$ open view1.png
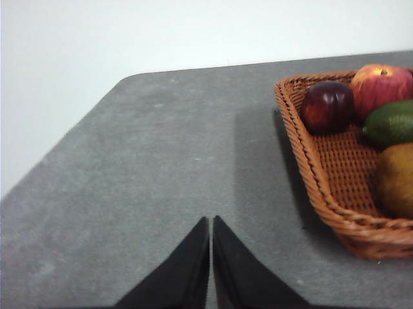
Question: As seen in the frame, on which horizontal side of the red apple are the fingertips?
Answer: Left.

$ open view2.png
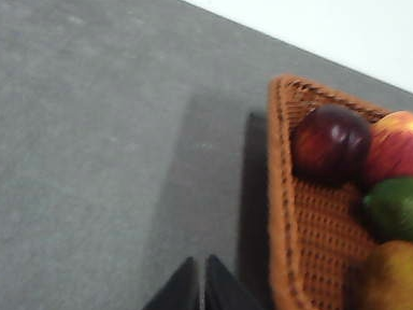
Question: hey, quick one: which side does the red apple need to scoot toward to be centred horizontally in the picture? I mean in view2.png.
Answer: Left.

